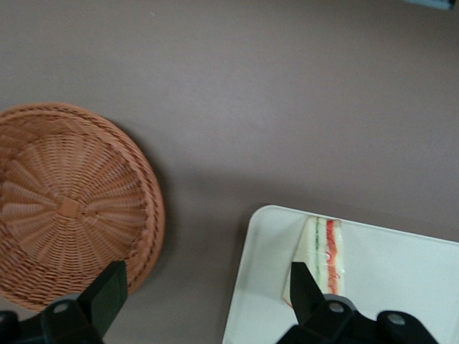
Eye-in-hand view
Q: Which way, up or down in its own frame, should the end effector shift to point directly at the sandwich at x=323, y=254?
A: down
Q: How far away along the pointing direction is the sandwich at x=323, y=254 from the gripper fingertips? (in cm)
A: 20.0 centimeters
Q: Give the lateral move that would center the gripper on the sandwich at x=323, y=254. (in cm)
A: right by 13.8 centimeters
